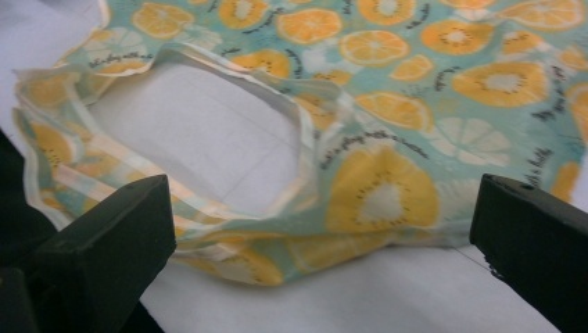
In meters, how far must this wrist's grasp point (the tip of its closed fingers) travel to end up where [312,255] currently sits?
0.033

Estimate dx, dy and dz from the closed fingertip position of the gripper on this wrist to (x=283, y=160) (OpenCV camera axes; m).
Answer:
(-0.014, -0.012, 0.059)

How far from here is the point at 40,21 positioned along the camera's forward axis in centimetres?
28.6

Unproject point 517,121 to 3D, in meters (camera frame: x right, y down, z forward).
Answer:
(0.112, -0.023, 0.149)

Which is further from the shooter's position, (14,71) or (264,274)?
(14,71)

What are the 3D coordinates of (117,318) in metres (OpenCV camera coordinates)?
(-0.037, 0.032, 0.063)

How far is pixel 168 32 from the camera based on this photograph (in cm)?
23.9

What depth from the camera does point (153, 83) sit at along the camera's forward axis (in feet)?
0.717

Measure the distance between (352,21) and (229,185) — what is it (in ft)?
0.551

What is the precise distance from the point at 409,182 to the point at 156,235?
0.304ft

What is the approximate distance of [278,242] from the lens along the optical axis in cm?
12.4

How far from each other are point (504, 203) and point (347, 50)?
17.0 cm

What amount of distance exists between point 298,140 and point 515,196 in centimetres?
11.8

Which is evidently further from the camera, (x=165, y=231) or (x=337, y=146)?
(x=337, y=146)

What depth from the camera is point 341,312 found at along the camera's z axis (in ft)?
0.416

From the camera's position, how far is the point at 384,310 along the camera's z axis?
12.6cm

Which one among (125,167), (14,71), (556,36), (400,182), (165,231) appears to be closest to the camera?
(165,231)

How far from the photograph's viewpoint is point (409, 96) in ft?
0.594

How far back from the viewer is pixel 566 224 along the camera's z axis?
0.204 feet

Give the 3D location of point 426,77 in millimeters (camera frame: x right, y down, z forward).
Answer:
(85, -57, 189)

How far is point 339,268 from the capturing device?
136 mm

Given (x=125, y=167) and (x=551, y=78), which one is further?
(x=551, y=78)

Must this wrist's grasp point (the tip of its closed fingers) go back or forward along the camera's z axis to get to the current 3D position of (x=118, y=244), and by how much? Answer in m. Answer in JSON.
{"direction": "back", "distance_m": 0.048}

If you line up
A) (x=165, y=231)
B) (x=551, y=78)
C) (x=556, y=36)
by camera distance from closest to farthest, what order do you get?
(x=165, y=231), (x=551, y=78), (x=556, y=36)

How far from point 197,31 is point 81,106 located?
105 mm

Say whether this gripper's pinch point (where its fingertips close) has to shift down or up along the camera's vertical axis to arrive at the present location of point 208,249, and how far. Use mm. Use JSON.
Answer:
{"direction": "down", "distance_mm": 25}

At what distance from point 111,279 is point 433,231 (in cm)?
11.6
